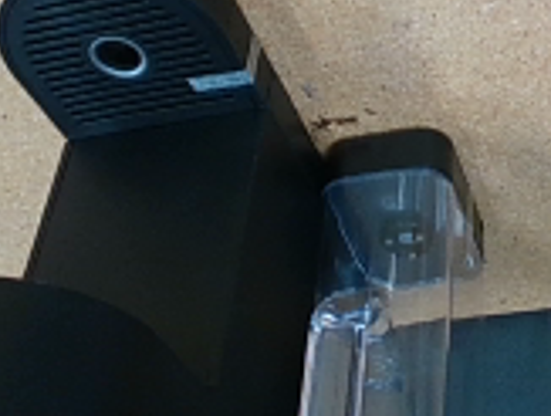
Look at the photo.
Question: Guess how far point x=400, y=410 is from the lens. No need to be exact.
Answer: Approximately 0.48 m.

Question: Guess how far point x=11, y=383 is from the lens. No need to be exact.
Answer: Approximately 0.36 m.

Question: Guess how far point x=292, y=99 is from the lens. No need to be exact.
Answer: Approximately 0.58 m.

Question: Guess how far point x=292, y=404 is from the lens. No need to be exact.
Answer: Approximately 0.51 m.

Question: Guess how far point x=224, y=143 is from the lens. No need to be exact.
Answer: Approximately 0.54 m.

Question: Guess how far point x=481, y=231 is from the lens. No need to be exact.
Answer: Approximately 0.64 m.

